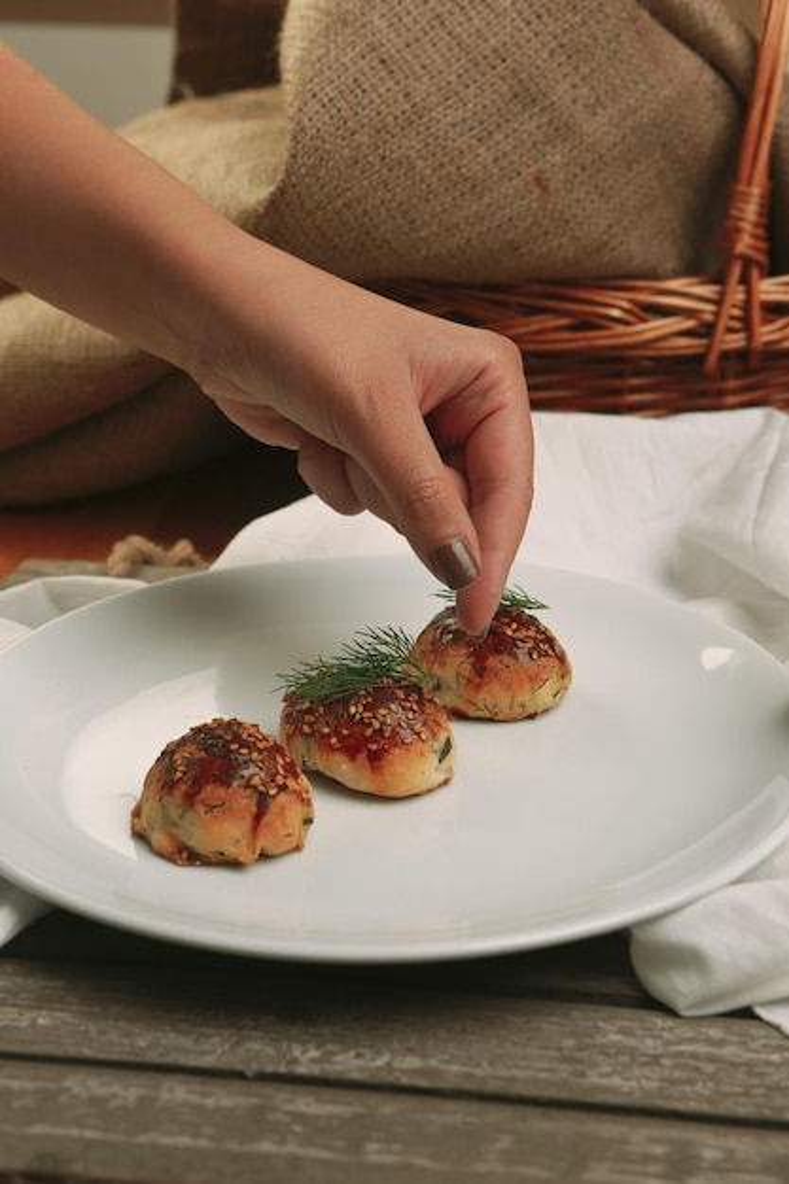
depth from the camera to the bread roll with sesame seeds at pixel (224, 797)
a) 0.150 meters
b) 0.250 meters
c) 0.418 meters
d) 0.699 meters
d)

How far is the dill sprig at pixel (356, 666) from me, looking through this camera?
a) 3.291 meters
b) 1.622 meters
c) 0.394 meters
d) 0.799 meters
d)

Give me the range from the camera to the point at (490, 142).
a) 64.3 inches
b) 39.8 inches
b)

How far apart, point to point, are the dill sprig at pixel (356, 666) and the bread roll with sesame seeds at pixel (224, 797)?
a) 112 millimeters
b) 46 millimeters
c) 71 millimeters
a)

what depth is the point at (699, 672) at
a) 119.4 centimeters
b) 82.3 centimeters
b)

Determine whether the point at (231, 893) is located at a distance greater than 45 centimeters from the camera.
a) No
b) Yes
b)

